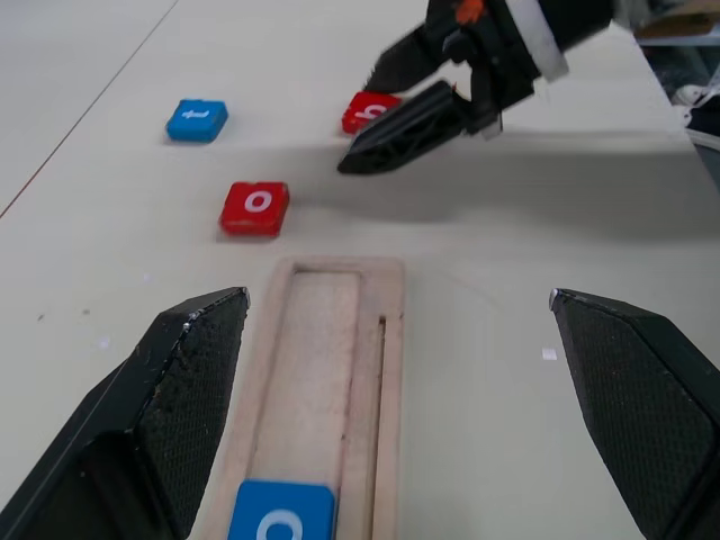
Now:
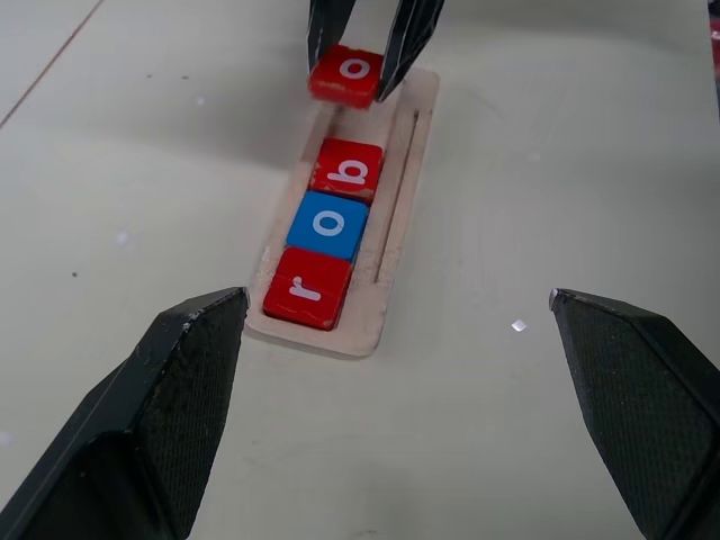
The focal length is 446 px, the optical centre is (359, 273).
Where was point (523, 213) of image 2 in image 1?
[556, 454]
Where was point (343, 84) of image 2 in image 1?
moved
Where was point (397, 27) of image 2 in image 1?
moved
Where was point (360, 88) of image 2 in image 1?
moved
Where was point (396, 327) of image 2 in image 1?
out of view
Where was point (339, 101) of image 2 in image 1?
moved
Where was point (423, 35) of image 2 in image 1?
moved
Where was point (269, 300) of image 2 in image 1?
out of view
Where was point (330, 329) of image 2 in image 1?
out of view
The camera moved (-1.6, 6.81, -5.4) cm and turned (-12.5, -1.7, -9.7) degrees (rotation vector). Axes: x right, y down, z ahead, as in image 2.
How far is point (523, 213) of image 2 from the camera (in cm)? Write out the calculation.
Match in image 1: (556, 454)
Lens distortion: small
Corrected for the turn = (556, 454) rotated by (12.5, 1.7, 9.7) degrees = (534, 379)
Shift in y = 379 - 213 = 166 px
Pixels from centre = 379 - 273 = 106 px
Depth = (focal length * move down - pixels from centre * move ahead) / shift = (446 * 6.81 - 106 * (-5.4)) / 166 = (3037.26 - (-572.4)) / 166 = 3609.66 / 166 = 21.7 cm
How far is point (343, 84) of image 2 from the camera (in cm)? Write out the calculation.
Match in image 1: it moved, so can't triangulate
Depth: about 19.7 cm
